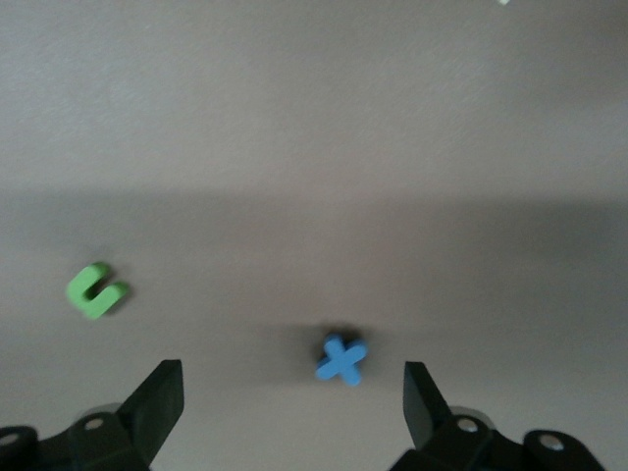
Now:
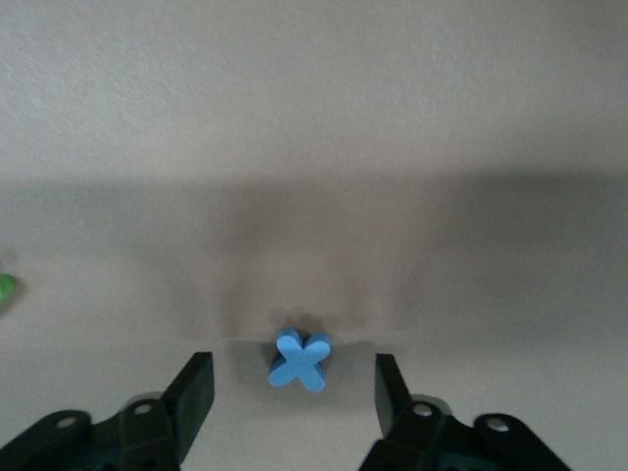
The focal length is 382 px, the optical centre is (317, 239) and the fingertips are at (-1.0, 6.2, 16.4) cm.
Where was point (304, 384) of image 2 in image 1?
[344, 378]
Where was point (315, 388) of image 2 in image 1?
[352, 381]
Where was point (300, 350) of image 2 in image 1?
[342, 351]
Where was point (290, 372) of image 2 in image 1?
[334, 368]
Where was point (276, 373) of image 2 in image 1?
[322, 369]
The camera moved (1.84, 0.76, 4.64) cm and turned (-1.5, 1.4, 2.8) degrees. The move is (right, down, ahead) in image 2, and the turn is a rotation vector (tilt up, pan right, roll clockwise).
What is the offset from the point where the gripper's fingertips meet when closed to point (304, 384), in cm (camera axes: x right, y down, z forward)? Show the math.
In image 1: (344, 378)
Lens distortion: small
Corrected for the turn = (344, 378) rotated by (1.5, -1.4, -2.8) degrees = (341, 365)
Parallax in x = 341 - 304 = 37 px
Pixels from centre = 341 - 317 = 24 px
Depth = (focal length * move right - pixels from centre * move ahead) / parallax = (382 * 1.84 - 24 * 4.64) / 37 = (702.88 - 111.36) / 37 = 591.52 / 37 = 16.0 cm
Right of the camera = (x - centre x) * depth / focal length = (304 - 317) * 16.0 / 382 = -0.5 cm
Down from the camera = (y - centre y) * depth / focal length = (384 - 239) * 16.0 / 382 = 6.1 cm
Offset = (right, down, depth) - fingertips = (-0.5, 6.1, 16.0) - (-1.0, 6.2, 16.4) = (0.5, -0.1, -0.4) cm
Between the fingers? yes
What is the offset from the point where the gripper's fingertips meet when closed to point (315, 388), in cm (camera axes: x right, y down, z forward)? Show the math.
In image 1: (352, 381)
Lens distortion: small
Corrected for the turn = (352, 381) rotated by (1.5, -1.4, -2.8) degrees = (349, 368)
Parallax in x = 349 - 315 = 34 px
Pixels from centre = 349 - 317 = 32 px
Depth = (focal length * move right - pixels from centre * move ahead) / parallax = (382 * 1.84 - 32 * 4.64) / 34 = (702.88 - 148.48) / 34 = 554.4 / 34 = 16.3 cm
Right of the camera = (x - centre x) * depth / focal length = (315 - 317) * 16.3 / 382 = -0.1 cm
Down from the camera = (y - centre y) * depth / focal length = (388 - 239) * 16.3 / 382 = 6.4 cm
Offset = (right, down, depth) - fingertips = (-0.1, 6.4, 16.3) - (-1.0, 6.2, 16.4) = (0.9, 0.2, -0.1) cm
Between the fingers? yes
